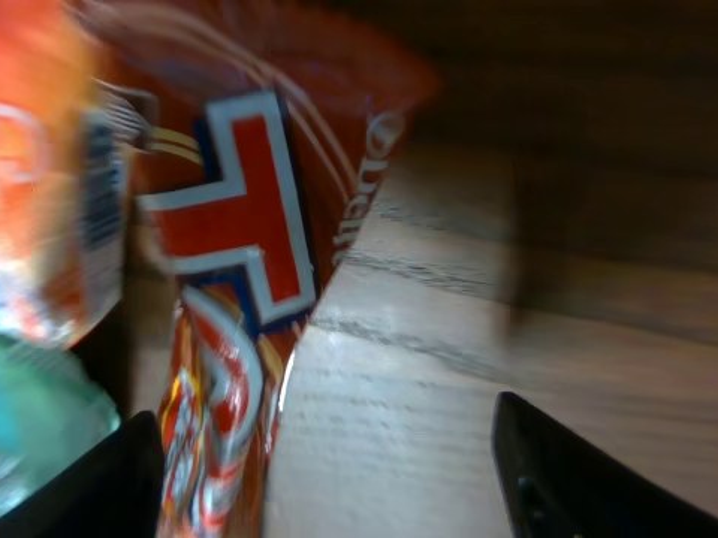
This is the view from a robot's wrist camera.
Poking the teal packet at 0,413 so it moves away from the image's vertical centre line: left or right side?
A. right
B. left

A

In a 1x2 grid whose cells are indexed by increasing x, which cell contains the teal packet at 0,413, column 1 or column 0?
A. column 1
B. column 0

B

